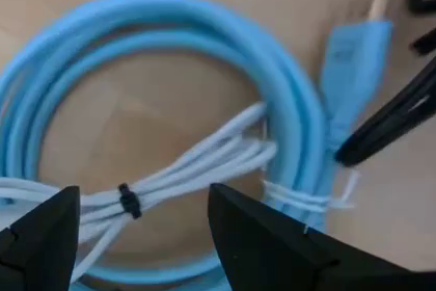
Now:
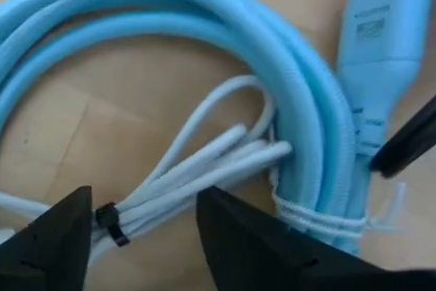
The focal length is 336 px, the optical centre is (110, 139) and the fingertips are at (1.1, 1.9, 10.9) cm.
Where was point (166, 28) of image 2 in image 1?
[186, 45]
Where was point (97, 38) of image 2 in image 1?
[127, 50]
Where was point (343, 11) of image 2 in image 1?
[328, 36]
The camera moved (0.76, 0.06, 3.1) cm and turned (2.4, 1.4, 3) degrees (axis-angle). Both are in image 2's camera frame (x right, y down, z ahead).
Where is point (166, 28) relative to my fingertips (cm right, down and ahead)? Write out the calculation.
Same point in image 1: (186, 45)
Lens distortion: small
Corrected for the turn = (186, 45) rotated by (-2.4, -1.4, -3) degrees = (172, 57)
Parallax in y = 57 - 28 = 29 px
Pixels from centre = 57 - 139 = -82 px
Depth = (focal length · move down - pixels from centre · move ahead) / parallax = (336 · 0.06 - (-82) · 3.1) / 29 = (20.16 - (-254.2)) / 29 = 274.36 / 29 = 9.5 cm
Right of the camera = (x - centre x) · depth / focal length = (166 - 110) · 9.5 / 336 = 1.6 cm
Down from the camera = (y - centre y) · depth / focal length = (28 - 139) · 9.5 / 336 = -3.1 cm
From the fingertips = (right, down, depth) - fingertips = (1.6, -3.1, 9.5) - (1.1, 1.9, 10.9) = (0.5, -5.0, -1.4) cm
Between the fingers? no
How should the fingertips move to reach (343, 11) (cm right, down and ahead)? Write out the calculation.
Same point in image 1: (328, 36)
Lens distortion: small
Corrected for the turn = (328, 36) rotated by (-2.4, -1.4, -3) degrees = (309, 42)
Parallax in x = 309 - 343 = -34 px
Pixels from centre = 309 - 110 = 199 px
Depth = (focal length · move right - pixels from centre · move ahead) / parallax = (336 · 0.76 - 199 · 3.1) / (-34) = (255.36 - 616.9) / (-34) = -361.54 / (-34) = 10.6 cm
Right of the camera = (x - centre x) · depth / focal length = (343 - 110) · 10.6 / 336 = 7.4 cm
Down from the camera = (y - centre y) · depth / focal length = (11 - 139) · 10.6 / 336 = -4.0 cm
From the fingertips = (right, down, depth) - fingertips = (7.4, -4.0, 10.6) - (1.1, 1.9, 10.9) = (6.3, -5.9, -0.3) cm
Between the fingers? no
